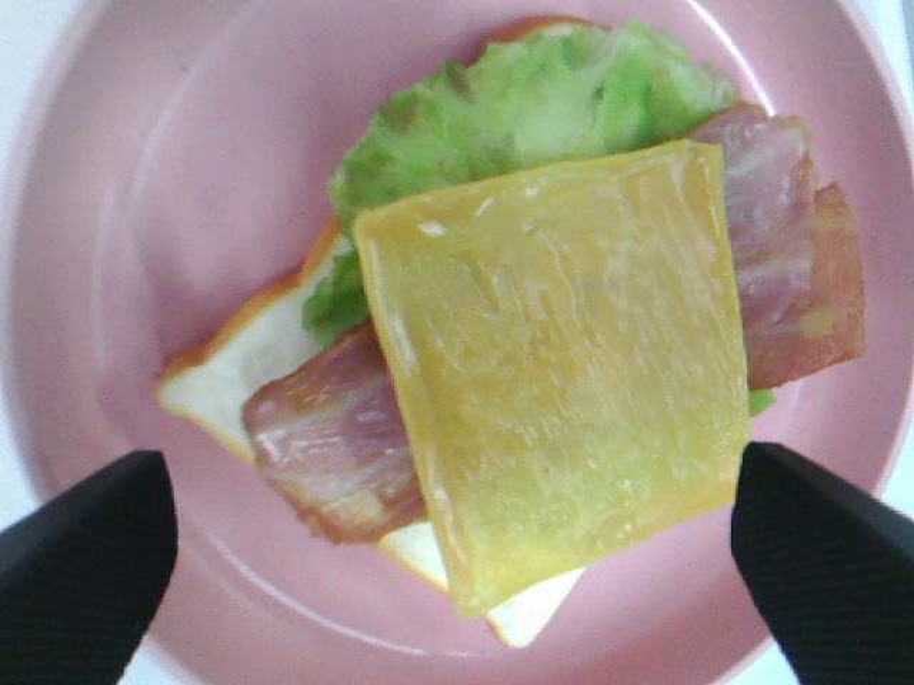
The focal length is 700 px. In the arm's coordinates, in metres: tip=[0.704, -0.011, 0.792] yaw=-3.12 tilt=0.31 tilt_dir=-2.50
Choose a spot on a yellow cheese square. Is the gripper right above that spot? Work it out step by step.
Yellow cheese square: pixel (553, 303)
Going straight down, the gripper lands at: (438, 472)
Offset right in the image: about 0.022 m
Offset up in the image: about 0.032 m
Image right, in the arm's axes = (cos(yaw), sin(yaw)) = (cos(-3.12), sin(-3.12)) = (-1.000, -0.022)
Image up, in the arm's axes = (-sin(yaw), cos(yaw)) = (0.022, -1.000)
Move = offset right * image right + offset up * image up = 0.022 * (-1.000, -0.022) + 0.032 * (0.022, -1.000) = (-0.021, -0.032) m
New position = tip + move = (0.704, -0.011) + (-0.021, -0.032) = (0.683, -0.043) m
Distance to move = sqrt((-0.021)^2 + (-0.032)^2) = 0.038 m
Lined up (within 0.02 m)? 0.038 >= 0.02, so no
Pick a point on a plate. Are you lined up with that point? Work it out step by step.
Plate: pixel (194, 124)
Going straight down, the gripper lands at: (438, 472)
Offset right in the image: about -0.043 m
Offset up in the image: about 0.063 m
Image right, in the arm's axes = (cos(yaw), sin(yaw)) = (cos(-3.12), sin(-3.12)) = (-1.000, -0.022)
Image up, in the arm's axes = (-sin(yaw), cos(yaw)) = (0.022, -1.000)
Move = offset right * image right + offset up * image up = -0.043 * (-1.000, -0.022) + 0.063 * (0.022, -1.000) = (0.044, -0.062) m
New position = tip + move = (0.704, -0.011) + (0.044, -0.062) = (0.748, -0.073) m
Distance to move = sqrt(0.044^2 + (-0.062)^2) = 0.076 m
Lined up (within 0.02 m)? 0.076 >= 0.02, so no
